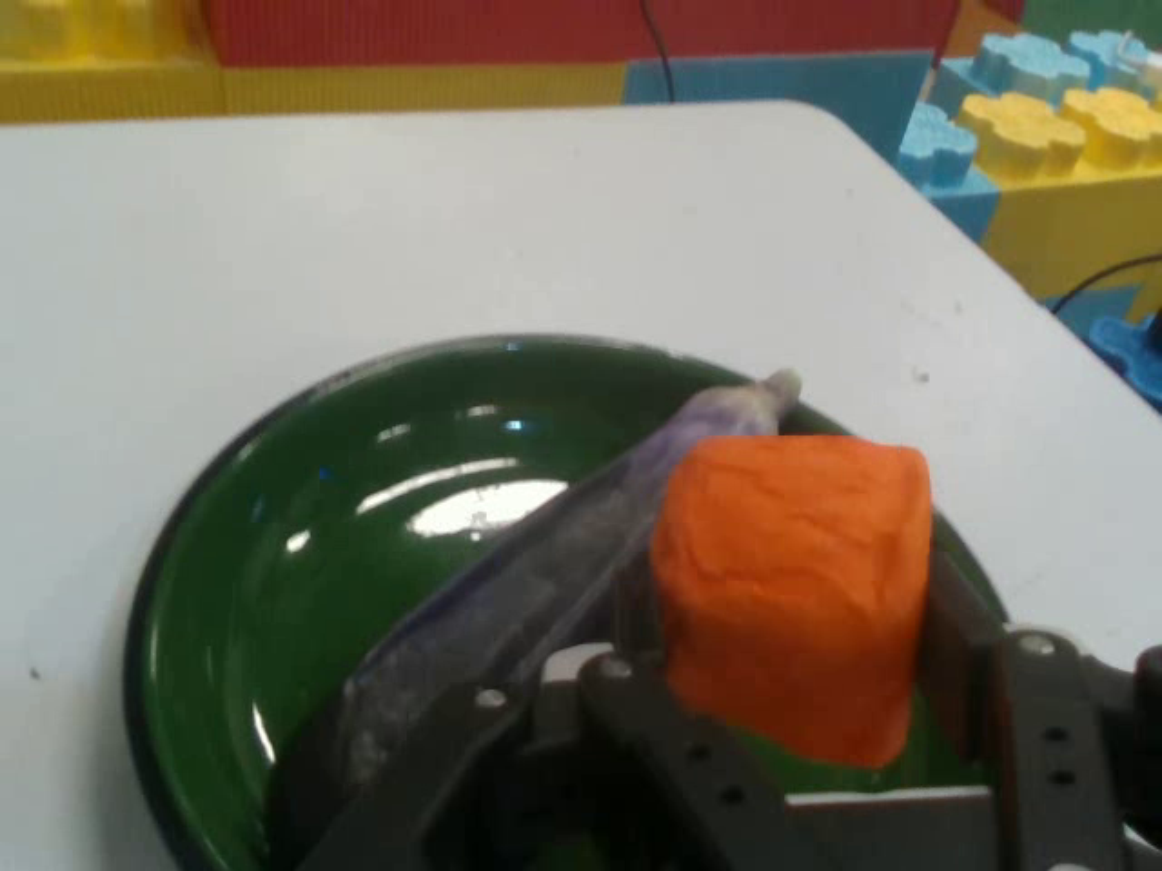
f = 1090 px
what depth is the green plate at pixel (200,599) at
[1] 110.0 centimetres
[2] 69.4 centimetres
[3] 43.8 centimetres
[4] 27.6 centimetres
[4] 27.6 centimetres
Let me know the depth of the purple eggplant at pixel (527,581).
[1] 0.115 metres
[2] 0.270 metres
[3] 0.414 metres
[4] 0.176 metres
[2] 0.270 metres
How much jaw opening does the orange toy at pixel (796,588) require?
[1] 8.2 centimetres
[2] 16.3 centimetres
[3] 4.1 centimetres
[3] 4.1 centimetres
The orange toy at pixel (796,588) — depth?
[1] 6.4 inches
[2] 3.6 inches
[1] 6.4 inches
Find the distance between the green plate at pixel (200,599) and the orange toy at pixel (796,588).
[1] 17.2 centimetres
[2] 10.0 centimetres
[1] 17.2 centimetres
